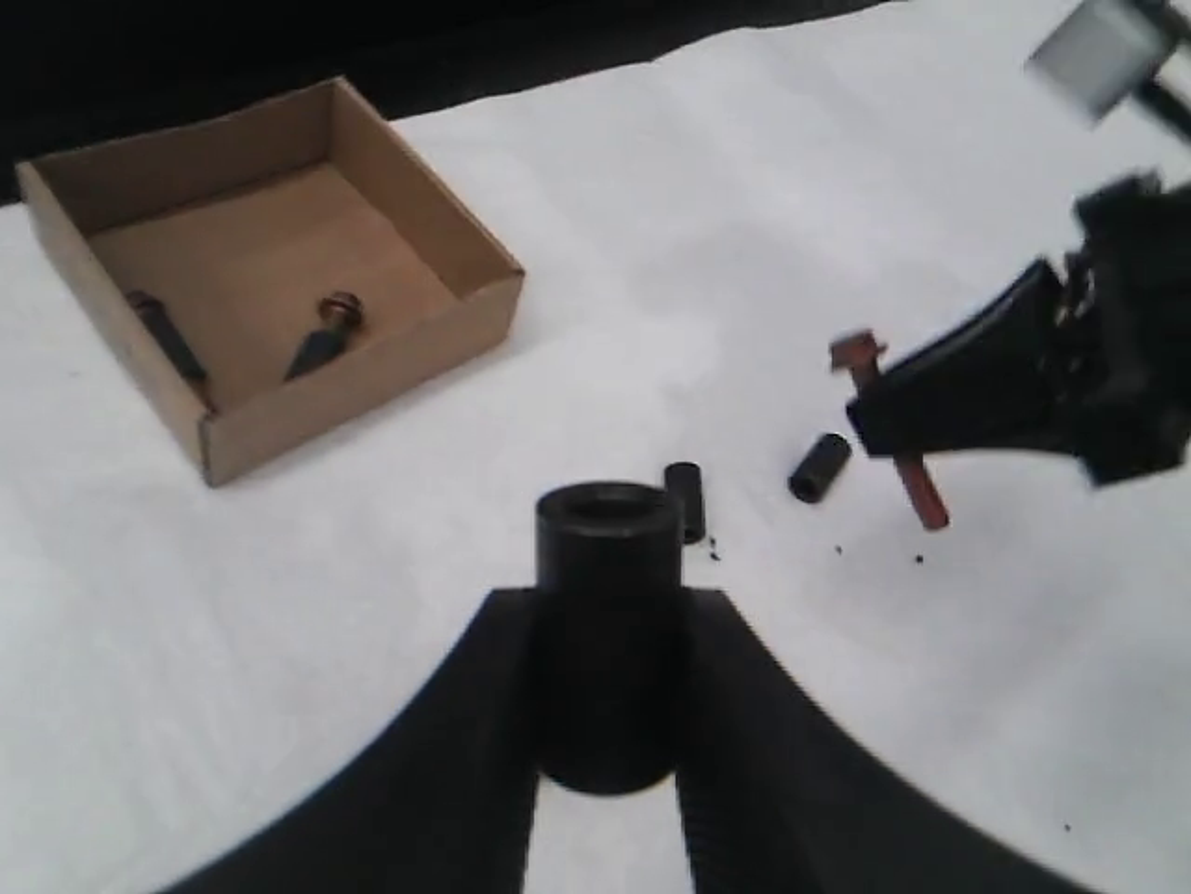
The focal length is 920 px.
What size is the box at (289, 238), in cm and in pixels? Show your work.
True size: about 15.0 cm
Opposite edges: (102, 333), (427, 169)
Apparent size = sqrt((427 - 102)^2 + (333 - 169)^2) = 364 px
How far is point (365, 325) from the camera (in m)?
0.412
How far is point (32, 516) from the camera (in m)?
0.328
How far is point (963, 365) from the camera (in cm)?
24.8
